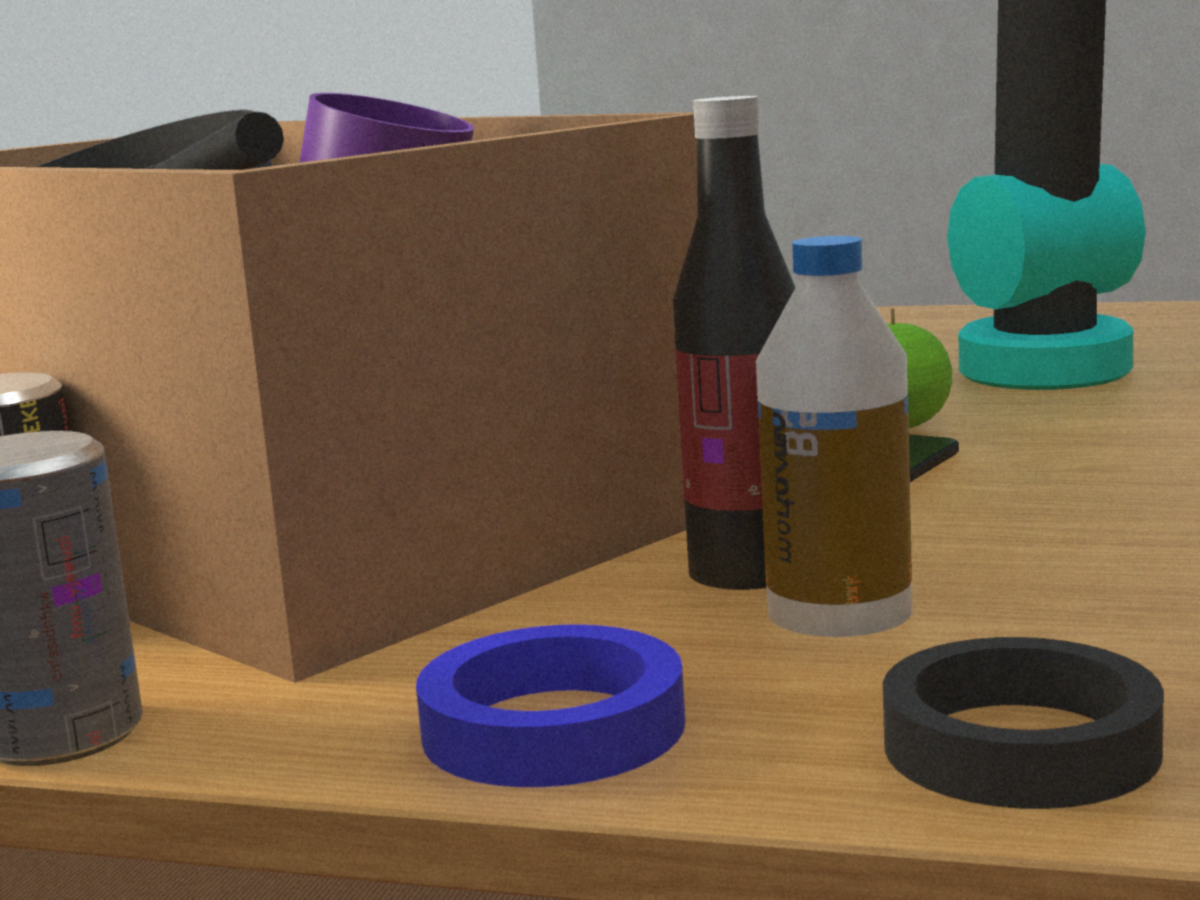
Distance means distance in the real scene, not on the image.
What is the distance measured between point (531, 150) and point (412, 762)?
0.994 ft

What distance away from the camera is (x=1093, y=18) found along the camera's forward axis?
1.12 m

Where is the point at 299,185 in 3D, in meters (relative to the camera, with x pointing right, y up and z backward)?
(-0.125, 0.110, -0.689)

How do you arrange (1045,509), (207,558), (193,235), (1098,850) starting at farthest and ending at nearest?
(1045,509) → (207,558) → (193,235) → (1098,850)

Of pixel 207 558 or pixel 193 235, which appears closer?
pixel 193 235

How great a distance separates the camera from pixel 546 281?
0.80 meters

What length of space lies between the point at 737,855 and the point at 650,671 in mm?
102

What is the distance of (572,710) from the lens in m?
0.61

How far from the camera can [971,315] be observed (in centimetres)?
145.4

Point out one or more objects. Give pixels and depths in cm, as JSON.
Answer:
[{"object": "bottle", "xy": [726, 346], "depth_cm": 76.7}]

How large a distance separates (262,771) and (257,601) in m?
0.11

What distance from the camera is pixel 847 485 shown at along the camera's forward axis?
2.329 feet

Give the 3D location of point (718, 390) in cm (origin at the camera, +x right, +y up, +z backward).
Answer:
(5.6, 2.8, -77.4)

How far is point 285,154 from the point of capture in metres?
1.12

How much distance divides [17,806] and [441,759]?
0.17 metres

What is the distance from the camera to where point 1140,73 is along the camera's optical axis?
14.334 ft

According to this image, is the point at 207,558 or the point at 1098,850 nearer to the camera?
the point at 1098,850

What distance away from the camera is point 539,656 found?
68.6 centimetres
